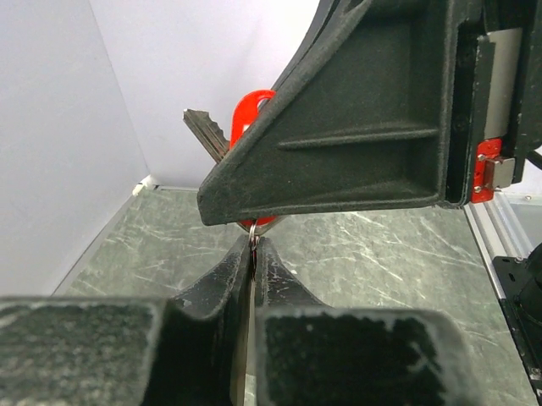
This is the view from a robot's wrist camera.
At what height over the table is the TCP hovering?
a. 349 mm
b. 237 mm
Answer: a
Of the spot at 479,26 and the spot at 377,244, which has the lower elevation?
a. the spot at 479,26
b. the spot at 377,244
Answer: b
